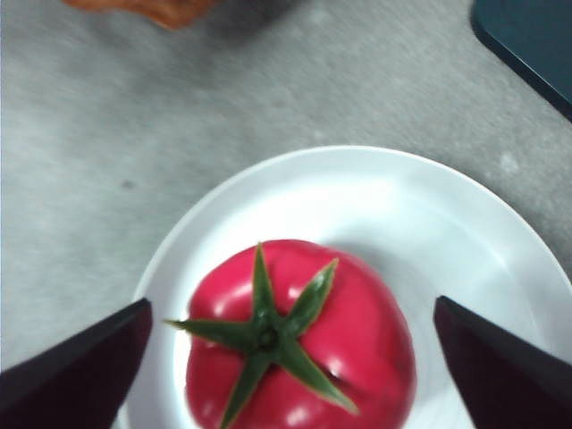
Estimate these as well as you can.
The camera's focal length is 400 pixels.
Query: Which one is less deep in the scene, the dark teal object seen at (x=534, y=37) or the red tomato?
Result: The red tomato
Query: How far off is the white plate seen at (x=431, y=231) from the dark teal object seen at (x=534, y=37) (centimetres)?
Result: 10.5 cm
